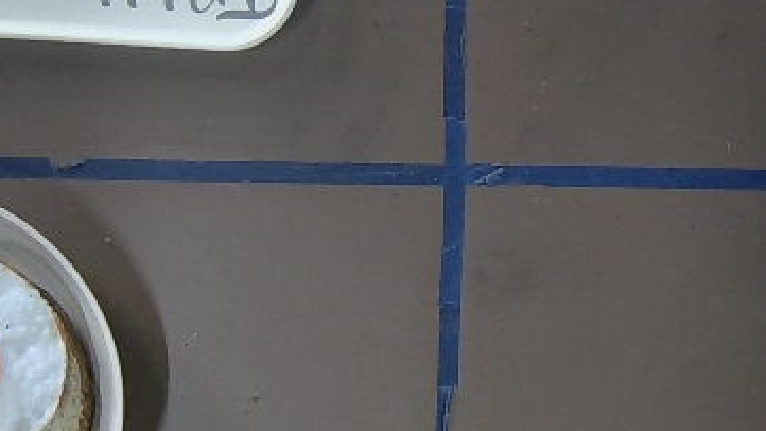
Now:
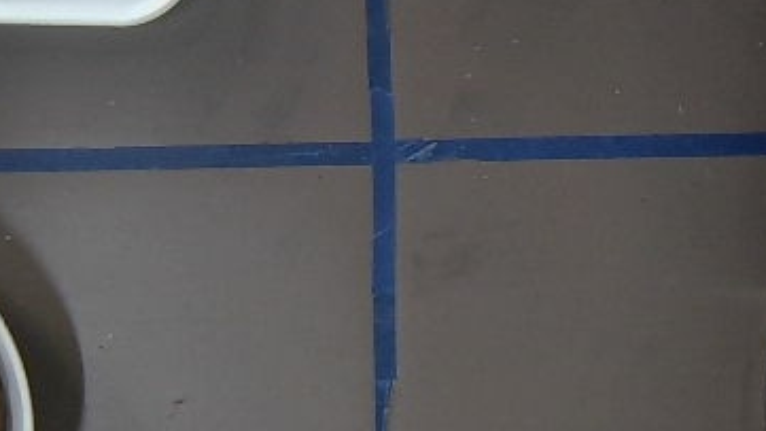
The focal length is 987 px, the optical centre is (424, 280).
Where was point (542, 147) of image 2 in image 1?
[600, 175]
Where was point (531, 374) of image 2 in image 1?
[583, 386]
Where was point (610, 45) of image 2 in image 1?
[665, 85]
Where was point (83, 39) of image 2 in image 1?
[188, 62]
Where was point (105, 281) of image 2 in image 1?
[193, 283]
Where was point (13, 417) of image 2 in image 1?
[102, 405]
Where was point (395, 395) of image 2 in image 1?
[455, 401]
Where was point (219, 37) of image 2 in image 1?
[311, 65]
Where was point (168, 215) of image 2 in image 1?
[255, 225]
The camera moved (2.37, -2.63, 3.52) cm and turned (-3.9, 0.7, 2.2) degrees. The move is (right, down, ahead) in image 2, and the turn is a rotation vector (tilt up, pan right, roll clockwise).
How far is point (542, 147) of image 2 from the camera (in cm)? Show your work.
Match in image 1: (600, 175)
Lens distortion: small
Corrected for the turn = (600, 175) rotated by (3.9, -0.7, -2.2) degrees = (584, 100)
Parallax in y = 100 - 147 = -47 px
Pixels from centre = 100 - 280 = -180 px
Depth = (focal length * move down - pixels from centre * move ahead) / parallax = (987 * (-2.63) - (-180) * 3.52) / (-47) = (-2595.81 - (-633.6)) / (-47) = -1962.21 / (-47) = 41.7 cm
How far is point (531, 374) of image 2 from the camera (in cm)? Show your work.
Match in image 1: (583, 386)
Lens distortion: small
Corrected for the turn = (583, 386) rotated by (3.9, -0.7, -2.2) degrees = (573, 312)
Parallax in y = 312 - 374 = -62 px
Pixels from centre = 312 - 280 = 32 px
Depth = (focal length * move down - pixels from centre * move ahead) / parallax = (987 * (-2.63) - 32 * 3.52) / (-62) = (-2595.81 - 112.64) / (-62) = -2708.45 / (-62) = 43.7 cm
